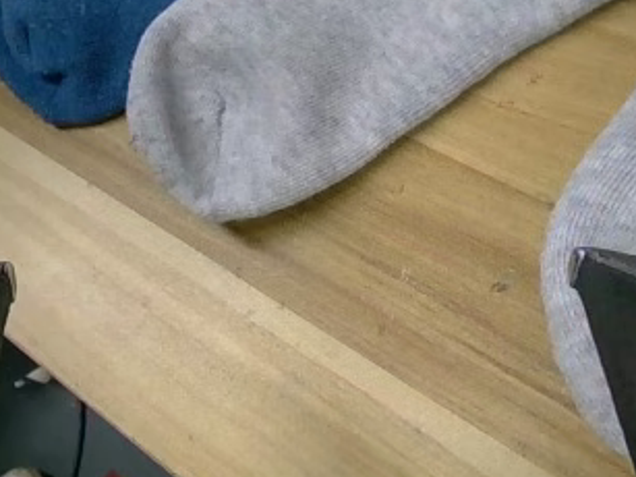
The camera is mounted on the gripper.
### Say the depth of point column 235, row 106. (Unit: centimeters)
23.1

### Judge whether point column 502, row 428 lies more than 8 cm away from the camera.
yes

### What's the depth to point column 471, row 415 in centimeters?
20.2

